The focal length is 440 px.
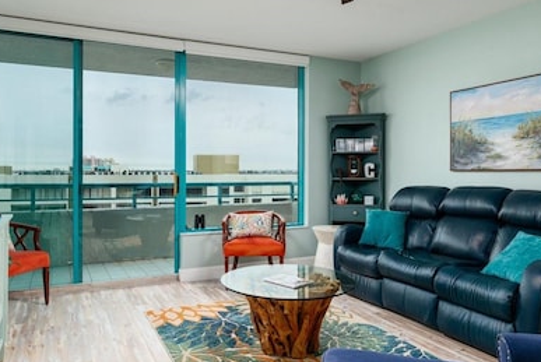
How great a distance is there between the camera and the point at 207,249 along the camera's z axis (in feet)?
15.7

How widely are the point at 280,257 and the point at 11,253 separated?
2.51 meters

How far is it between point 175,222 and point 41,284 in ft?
4.71

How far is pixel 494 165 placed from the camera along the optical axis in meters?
3.99

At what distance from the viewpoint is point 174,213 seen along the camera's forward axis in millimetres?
4829

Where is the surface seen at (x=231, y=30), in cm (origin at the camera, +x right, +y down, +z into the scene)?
(-39, -150, 428)

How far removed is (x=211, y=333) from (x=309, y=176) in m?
2.69

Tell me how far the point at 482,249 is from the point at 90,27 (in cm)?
405

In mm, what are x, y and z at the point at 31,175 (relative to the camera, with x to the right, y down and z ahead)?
(-2307, -54, 4079)

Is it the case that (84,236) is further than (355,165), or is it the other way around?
(355,165)

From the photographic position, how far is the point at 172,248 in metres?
4.93

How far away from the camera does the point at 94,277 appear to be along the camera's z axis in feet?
14.7

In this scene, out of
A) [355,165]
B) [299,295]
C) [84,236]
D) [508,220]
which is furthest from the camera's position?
[355,165]

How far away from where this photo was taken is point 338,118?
5.28 meters

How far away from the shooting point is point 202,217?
195 inches

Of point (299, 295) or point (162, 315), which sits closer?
point (299, 295)

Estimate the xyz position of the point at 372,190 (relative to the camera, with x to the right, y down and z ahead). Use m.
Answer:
(1.23, 0.12, 5.38)

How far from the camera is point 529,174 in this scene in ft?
12.3

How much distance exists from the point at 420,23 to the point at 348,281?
2616 mm

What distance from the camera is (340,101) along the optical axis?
18.4 feet

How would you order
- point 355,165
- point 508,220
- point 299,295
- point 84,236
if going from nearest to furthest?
point 299,295, point 508,220, point 84,236, point 355,165

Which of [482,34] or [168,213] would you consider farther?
[168,213]

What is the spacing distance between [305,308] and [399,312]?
1218 mm
